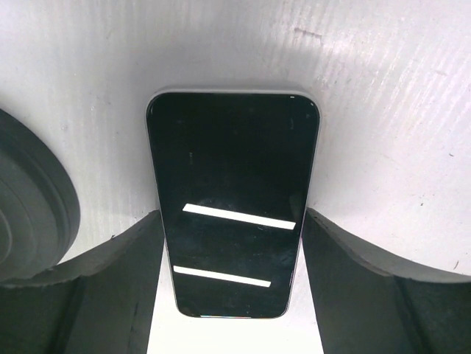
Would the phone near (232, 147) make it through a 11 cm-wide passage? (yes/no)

yes

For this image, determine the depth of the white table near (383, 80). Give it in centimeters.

11.6 cm

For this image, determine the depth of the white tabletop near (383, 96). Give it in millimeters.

119 mm

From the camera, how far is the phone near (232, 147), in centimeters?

12.1 cm

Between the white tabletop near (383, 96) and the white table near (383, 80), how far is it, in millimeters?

6 mm

